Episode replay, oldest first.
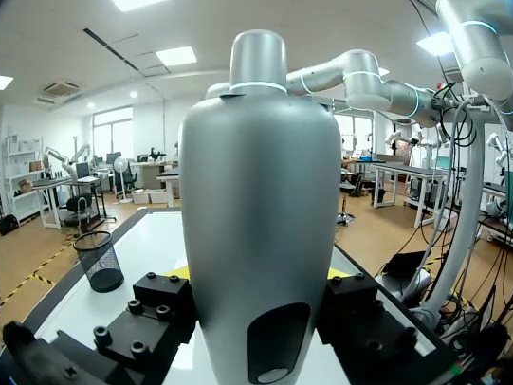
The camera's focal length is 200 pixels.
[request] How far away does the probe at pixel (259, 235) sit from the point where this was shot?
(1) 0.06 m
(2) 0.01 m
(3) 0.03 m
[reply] 1
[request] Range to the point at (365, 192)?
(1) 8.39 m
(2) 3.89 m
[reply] 2
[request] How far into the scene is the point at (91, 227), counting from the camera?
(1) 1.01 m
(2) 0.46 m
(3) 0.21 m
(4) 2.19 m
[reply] 4
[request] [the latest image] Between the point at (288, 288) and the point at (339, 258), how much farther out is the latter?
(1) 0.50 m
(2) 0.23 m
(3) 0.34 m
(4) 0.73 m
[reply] 3
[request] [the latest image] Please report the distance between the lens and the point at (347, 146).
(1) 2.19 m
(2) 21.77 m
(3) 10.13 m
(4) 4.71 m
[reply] 4
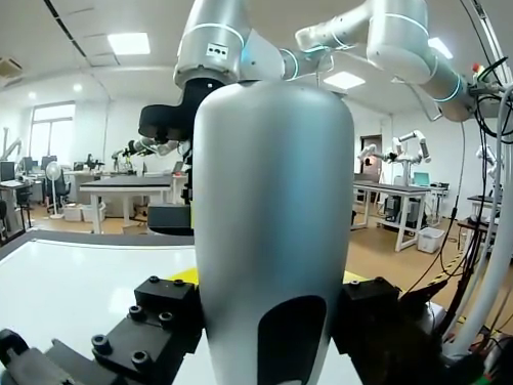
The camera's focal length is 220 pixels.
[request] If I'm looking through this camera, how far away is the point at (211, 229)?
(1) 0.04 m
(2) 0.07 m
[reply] 2
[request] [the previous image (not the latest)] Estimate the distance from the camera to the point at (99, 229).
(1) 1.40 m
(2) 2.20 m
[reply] 2
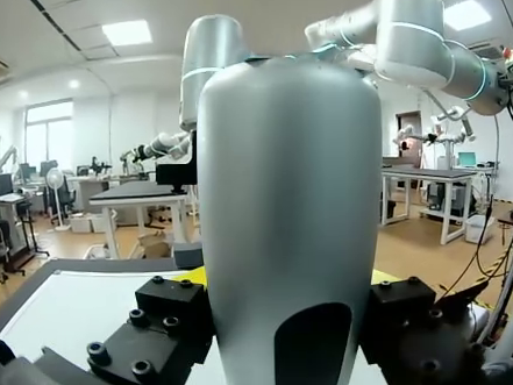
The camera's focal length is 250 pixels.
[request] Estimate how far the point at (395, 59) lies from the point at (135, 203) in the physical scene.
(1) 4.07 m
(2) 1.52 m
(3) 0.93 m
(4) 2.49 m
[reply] 2
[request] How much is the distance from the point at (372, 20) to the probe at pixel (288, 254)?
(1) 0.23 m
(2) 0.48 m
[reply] 2
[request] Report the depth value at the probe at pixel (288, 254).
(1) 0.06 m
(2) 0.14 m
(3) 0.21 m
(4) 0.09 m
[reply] 1
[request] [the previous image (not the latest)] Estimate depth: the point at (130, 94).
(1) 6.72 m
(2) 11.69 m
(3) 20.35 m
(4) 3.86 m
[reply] 4
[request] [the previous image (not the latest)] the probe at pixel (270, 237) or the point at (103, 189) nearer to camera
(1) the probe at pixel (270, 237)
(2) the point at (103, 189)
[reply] 1
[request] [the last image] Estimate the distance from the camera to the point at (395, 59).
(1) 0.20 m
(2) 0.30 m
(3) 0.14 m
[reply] 2
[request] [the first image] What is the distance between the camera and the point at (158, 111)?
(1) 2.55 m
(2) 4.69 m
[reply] 2
